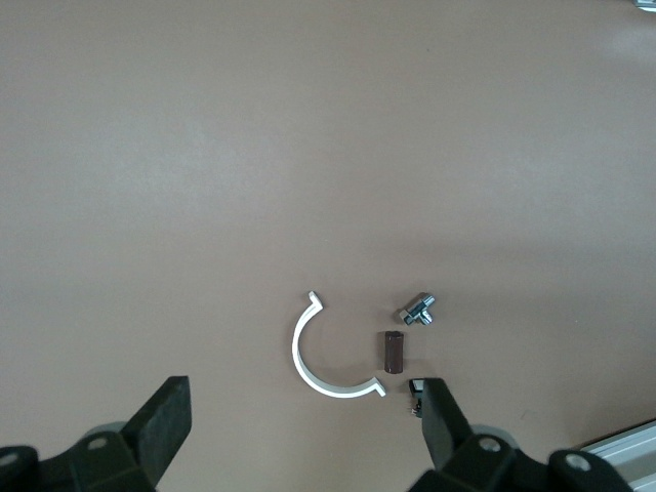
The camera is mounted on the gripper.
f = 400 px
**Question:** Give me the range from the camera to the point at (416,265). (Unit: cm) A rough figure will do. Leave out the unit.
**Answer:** 62

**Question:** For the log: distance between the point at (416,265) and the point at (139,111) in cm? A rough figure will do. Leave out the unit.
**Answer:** 48

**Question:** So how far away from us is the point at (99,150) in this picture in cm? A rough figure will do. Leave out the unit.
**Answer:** 59

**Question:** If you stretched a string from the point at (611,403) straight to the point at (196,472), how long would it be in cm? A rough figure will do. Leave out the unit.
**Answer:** 70

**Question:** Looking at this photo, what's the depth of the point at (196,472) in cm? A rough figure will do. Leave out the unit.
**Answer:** 65

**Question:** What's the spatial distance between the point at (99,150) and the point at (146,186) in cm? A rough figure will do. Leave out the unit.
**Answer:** 8

